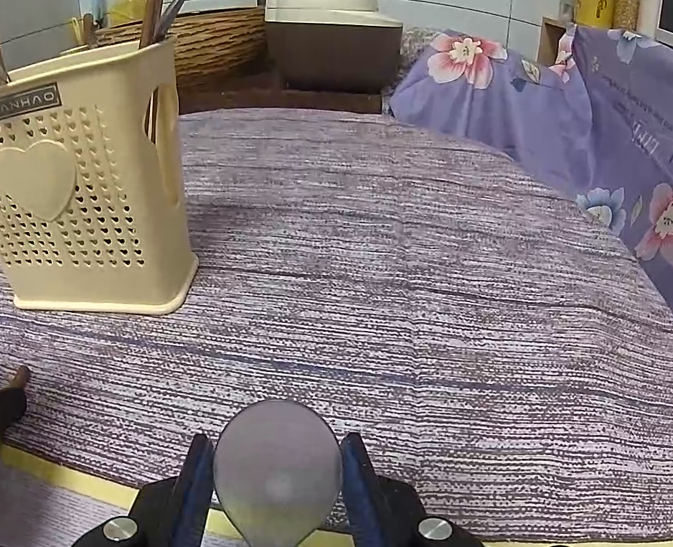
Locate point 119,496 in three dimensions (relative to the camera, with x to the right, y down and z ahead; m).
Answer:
(-0.093, 0.095, 0.156)

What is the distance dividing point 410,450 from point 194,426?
0.10m

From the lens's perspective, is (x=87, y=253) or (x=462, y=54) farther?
(x=462, y=54)

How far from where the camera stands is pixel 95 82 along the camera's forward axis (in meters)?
0.16

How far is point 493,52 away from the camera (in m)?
0.66

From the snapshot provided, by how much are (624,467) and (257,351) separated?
20.8 centimetres

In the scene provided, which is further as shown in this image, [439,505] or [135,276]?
[135,276]

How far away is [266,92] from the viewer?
702mm

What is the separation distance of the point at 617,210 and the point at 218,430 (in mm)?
794

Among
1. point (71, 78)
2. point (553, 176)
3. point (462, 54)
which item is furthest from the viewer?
point (553, 176)

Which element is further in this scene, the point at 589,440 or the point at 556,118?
the point at 556,118

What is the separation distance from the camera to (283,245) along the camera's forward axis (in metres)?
0.31

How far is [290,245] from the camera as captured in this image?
311 mm

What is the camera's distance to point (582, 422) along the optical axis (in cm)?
19.5

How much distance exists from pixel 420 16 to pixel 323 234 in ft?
3.21

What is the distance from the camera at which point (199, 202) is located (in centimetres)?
36.3

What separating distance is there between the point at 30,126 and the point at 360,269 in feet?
0.71

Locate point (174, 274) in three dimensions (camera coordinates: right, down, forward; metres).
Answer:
(-0.095, -0.001, 0.250)

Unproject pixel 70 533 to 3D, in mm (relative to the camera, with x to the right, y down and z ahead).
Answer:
(-110, 108, 137)

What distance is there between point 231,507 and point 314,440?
3.1 cm

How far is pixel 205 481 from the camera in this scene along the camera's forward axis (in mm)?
100

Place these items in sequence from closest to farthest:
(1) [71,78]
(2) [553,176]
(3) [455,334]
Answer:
(1) [71,78], (3) [455,334], (2) [553,176]

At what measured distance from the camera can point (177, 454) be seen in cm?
17.7
